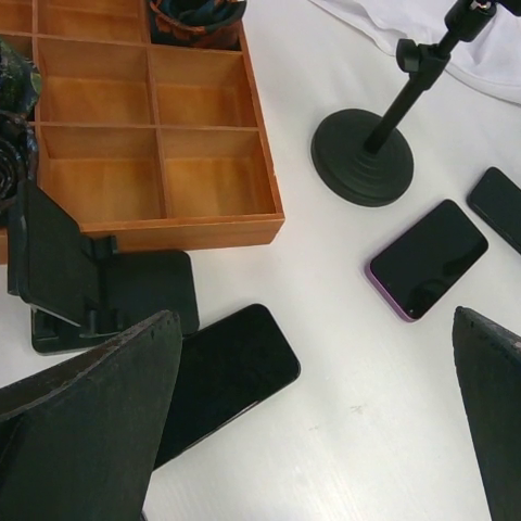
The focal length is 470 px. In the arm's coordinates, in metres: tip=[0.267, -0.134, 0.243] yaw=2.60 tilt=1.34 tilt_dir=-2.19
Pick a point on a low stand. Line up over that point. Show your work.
Low stand: at (94, 288)
Going straight down, the gripper lands at: (219, 414)
Gap right in the picture ≈ -0.094 m
Gap up in the picture ≈ 0.072 m
Picture right, in the arm's axes = (cos(yaw), sin(yaw)) = (cos(2.60), sin(2.60)) = (-0.857, 0.516)
Picture up, in the arm's axes = (-sin(yaw), cos(yaw)) = (-0.516, -0.857)
Move = gap right × picture right + gap up × picture up = -0.094 × (-0.857, 0.516) + 0.072 × (-0.516, -0.857) = (0.043, -0.110) m
New position = tip + move = (0.267, -0.134) + (0.043, -0.110) = (0.310, -0.244) m
Length of the move = √(0.043² + (-0.110)²) = 0.118 m
Lined up already (within 0.02 m)? 0.118 ≥ 0.02, so no
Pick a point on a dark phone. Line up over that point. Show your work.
Dark phone: at (500, 203)
Going straight down, the gripper lands at: (219, 414)
Gap right in the picture ≈ 0.294 m
Gap up in the picture ≈ 0.237 m
Picture right, in the arm's axes = (cos(yaw), sin(yaw)) = (cos(2.60), sin(2.60)) = (-0.857, 0.516)
Picture up, in the arm's axes = (-sin(yaw), cos(yaw)) = (-0.516, -0.857)
Move = gap right × picture right + gap up × picture up = 0.294 × (-0.857, 0.516) + 0.237 × (-0.516, -0.857) = (-0.374, -0.051) m
New position = tip + move = (0.267, -0.134) + (-0.374, -0.051) = (-0.107, -0.185) m
Length of the move = √((-0.374)² + (-0.051)²) = 0.377 m
Lined up already (within 0.02 m)? 0.377 ≥ 0.02, so no
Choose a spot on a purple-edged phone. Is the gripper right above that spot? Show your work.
Purple-edged phone: at (417, 268)
Going straight down, the gripper lands at: (219, 414)
Gap right in the picture ≈ 0.177 m
Gap up in the picture ≈ 0.142 m
Picture right, in the arm's axes = (cos(yaw), sin(yaw)) = (cos(2.60), sin(2.60)) = (-0.857, 0.516)
Picture up, in the arm's axes = (-sin(yaw), cos(yaw)) = (-0.516, -0.857)
Move = gap right × picture right + gap up × picture up = 0.177 × (-0.857, 0.516) + 0.142 × (-0.516, -0.857) = (-0.225, -0.030) m
New position = tip + move = (0.267, -0.134) + (-0.225, -0.030) = (0.042, -0.164) m
Length of the move = √((-0.225)² + (-0.030)²) = 0.227 m
Lined up (within 0.02 m)? 0.227 ≥ 0.02, so no
